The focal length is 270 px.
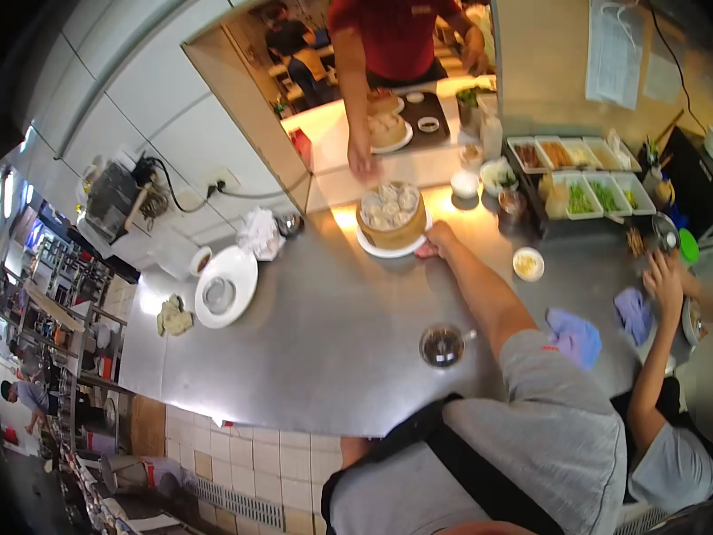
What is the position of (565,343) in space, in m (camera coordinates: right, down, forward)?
(0.403, 0.142, 0.398)

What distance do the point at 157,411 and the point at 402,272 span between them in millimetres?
2445

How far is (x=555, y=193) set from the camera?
1.418ft

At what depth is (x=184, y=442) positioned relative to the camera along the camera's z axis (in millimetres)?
1506

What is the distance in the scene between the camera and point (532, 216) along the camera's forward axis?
0.577m

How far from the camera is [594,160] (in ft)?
1.674

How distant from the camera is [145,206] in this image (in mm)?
662

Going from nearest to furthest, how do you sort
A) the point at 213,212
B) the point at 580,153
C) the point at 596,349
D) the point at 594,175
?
the point at 596,349
the point at 594,175
the point at 580,153
the point at 213,212

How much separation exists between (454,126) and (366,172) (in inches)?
16.57

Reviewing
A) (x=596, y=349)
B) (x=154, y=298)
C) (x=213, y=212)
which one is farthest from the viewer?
(x=154, y=298)

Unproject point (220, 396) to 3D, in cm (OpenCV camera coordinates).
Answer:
(-38.6, 35.4, 63.6)

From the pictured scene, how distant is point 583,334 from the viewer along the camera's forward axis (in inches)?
15.59

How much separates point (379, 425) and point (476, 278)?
36.9cm

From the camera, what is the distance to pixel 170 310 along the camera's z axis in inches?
31.92

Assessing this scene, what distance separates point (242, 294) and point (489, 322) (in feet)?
2.019

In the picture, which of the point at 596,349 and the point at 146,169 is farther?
the point at 146,169

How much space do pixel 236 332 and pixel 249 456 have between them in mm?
1229

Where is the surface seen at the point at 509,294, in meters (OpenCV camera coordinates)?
(0.232, 0.039, 0.367)

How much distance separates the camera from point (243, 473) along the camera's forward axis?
126.7cm

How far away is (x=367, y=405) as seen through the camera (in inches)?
20.88

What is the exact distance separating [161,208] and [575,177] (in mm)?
1194

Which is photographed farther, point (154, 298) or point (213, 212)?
point (154, 298)
